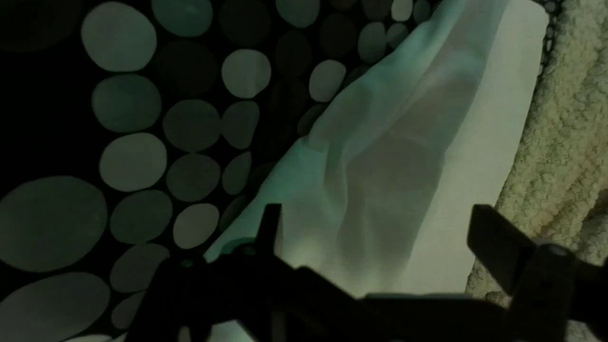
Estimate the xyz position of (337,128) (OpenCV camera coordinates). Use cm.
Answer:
(2.0, -2.9, 22.9)

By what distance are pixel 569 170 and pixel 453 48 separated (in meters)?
0.257

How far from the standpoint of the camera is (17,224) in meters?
0.145

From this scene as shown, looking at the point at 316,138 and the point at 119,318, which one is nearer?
the point at 119,318

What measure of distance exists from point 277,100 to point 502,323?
169 millimetres

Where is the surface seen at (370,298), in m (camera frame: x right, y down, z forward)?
(0.017, 0.034, 0.095)

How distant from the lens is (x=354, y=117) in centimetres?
22.7

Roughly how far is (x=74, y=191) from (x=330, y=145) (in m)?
0.142

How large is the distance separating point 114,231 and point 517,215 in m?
0.378

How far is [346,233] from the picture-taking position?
25.6 cm

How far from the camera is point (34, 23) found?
135 mm

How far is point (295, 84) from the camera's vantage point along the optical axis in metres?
0.216

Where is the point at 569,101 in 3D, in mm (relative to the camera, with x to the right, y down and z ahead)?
(281, -76, 374)

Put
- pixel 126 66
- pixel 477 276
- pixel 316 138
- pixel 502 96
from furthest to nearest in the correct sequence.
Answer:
1. pixel 477 276
2. pixel 502 96
3. pixel 316 138
4. pixel 126 66

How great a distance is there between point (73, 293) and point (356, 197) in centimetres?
17.8

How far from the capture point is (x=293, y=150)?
23.0 centimetres

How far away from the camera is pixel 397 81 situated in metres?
0.223

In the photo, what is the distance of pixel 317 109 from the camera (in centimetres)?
23.4

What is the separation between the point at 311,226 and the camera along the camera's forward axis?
23.3 cm

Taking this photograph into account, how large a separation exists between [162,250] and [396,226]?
161 mm

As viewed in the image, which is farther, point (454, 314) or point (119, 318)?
point (119, 318)

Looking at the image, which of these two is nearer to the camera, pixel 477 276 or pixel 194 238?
pixel 194 238

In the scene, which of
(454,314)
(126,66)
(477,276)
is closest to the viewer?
(454,314)
